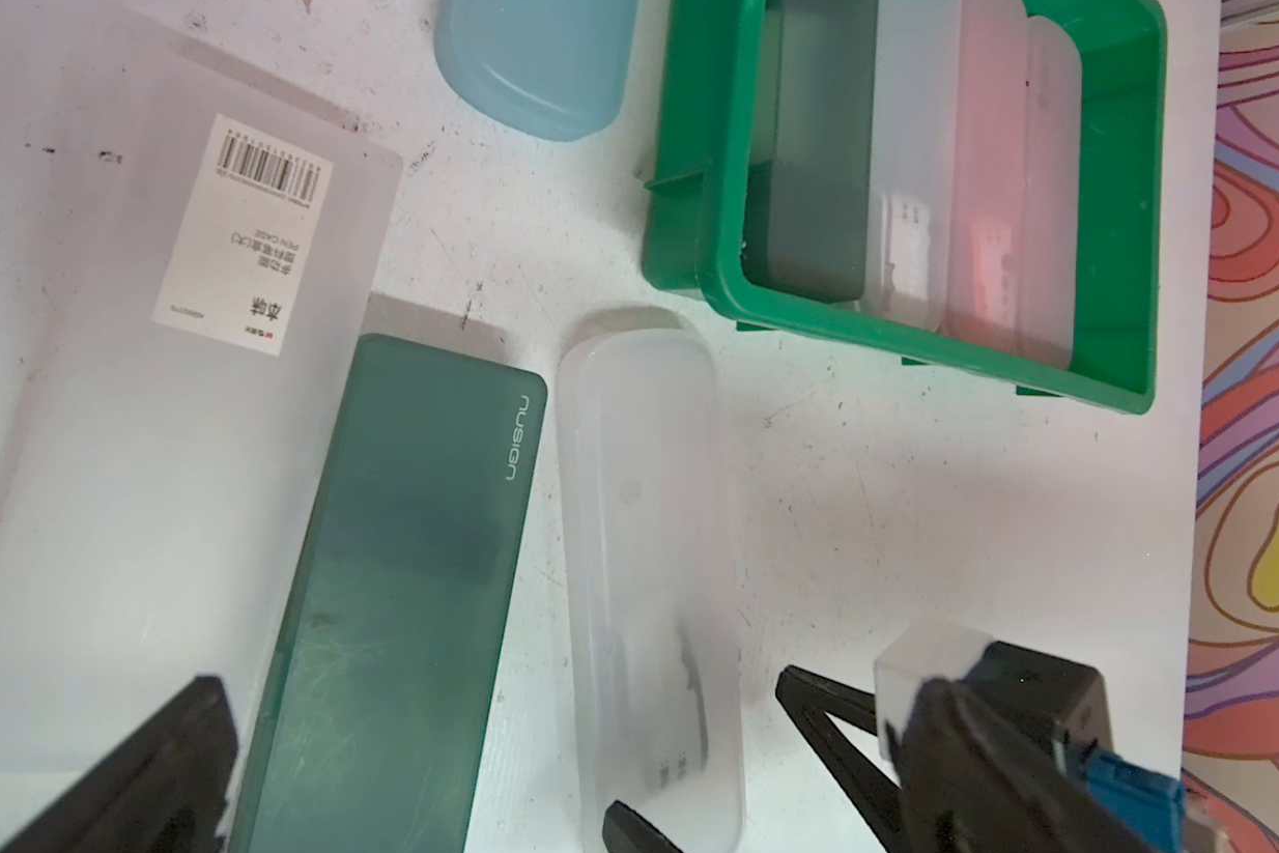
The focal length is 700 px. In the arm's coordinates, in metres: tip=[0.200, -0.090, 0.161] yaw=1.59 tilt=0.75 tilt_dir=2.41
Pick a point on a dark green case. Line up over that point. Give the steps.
Dark green case: pixel (350, 821)
Where the gripper would land: (326, 529)
Error right in the picture ≈ 0.009 m
Error up in the picture ≈ -0.082 m
Picture right, in the arm's axes = (cos(yaw), sin(yaw)) = (cos(1.59), sin(1.59)) = (-0.019, 1.000)
Picture up, in the arm's axes = (-sin(yaw), cos(yaw)) = (-1.000, -0.019)
Move = error right * picture right + error up * picture up = 0.009 * (-0.019, 1.000) + (-0.082) * (-1.000, -0.019) = (0.082, 0.011) m
Goal = tip + move = (0.200, -0.090) + (0.082, 0.011) = (0.282, -0.079) m
Length of the move = sqrt(0.082^2 + 0.011^2) = 0.083 m
Lined up before the move (within 0.02 m)? 0.083 >= 0.02, so no
